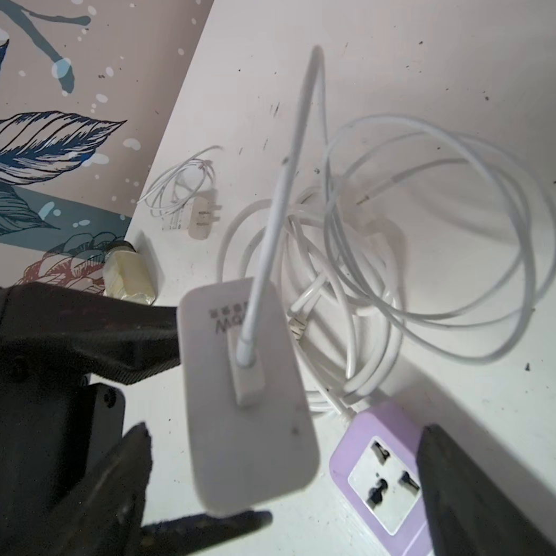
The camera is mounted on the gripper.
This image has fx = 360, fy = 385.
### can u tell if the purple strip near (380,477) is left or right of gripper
Pretty sure it's right.

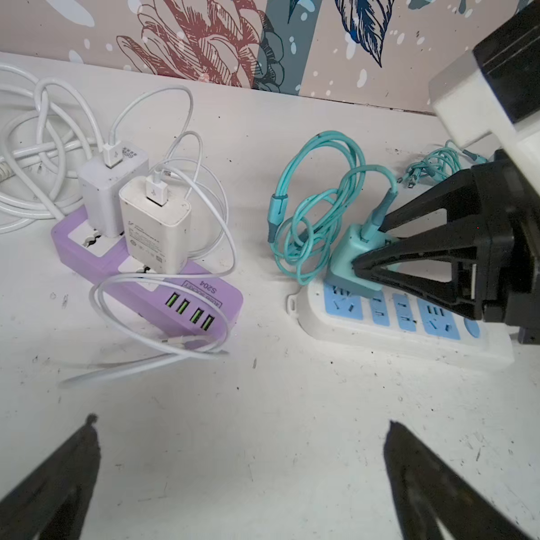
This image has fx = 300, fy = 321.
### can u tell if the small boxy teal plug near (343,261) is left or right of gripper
Pretty sure it's right.

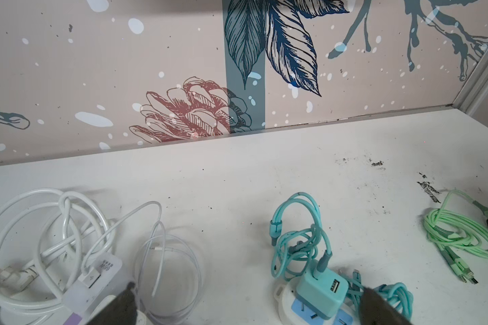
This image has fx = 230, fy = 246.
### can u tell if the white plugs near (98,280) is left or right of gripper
Pretty sure it's left.

